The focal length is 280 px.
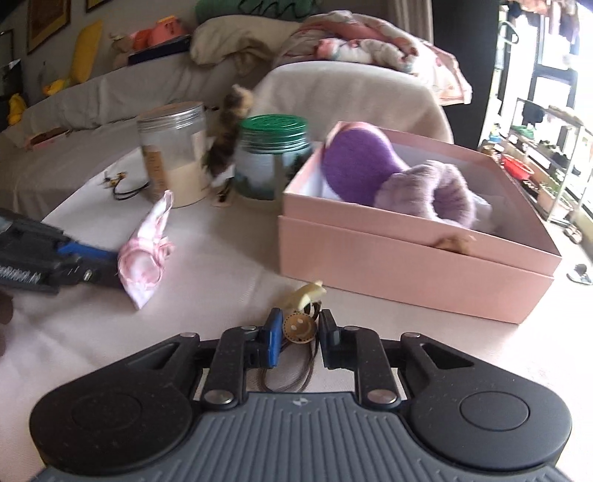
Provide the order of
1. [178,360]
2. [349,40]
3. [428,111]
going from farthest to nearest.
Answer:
[349,40]
[428,111]
[178,360]

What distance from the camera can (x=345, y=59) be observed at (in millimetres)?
437

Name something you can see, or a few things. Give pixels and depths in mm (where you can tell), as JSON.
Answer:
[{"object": "brown furry toy", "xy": [228, 134], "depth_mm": 247}, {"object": "yellowish charm", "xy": [308, 291], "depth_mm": 147}, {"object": "silver lid", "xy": [171, 118], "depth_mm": 212}, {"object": "small brown smiley-face hair tie", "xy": [298, 328]}, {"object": "green-lidded jar", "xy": [272, 156], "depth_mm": 224}, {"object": "pink box", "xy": [408, 274], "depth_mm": 165}]

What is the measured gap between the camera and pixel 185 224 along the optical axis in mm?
247

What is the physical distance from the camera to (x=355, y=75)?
0.329 metres

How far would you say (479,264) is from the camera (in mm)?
143

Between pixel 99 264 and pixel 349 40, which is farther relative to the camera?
pixel 349 40

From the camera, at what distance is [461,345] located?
0.154 metres

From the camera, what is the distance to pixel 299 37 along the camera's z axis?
532 millimetres

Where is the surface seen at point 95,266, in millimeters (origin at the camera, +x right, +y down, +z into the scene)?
(-130, 9, 141)

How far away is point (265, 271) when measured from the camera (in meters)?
0.203

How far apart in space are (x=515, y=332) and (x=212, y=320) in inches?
8.71

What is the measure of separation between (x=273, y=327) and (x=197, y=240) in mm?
151

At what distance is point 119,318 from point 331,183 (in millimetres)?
205

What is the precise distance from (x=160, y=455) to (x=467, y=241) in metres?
0.165

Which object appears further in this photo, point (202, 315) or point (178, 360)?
point (202, 315)

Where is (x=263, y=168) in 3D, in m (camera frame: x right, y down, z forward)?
(-0.031, -0.071, 0.230)

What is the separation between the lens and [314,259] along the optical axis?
7.05 inches
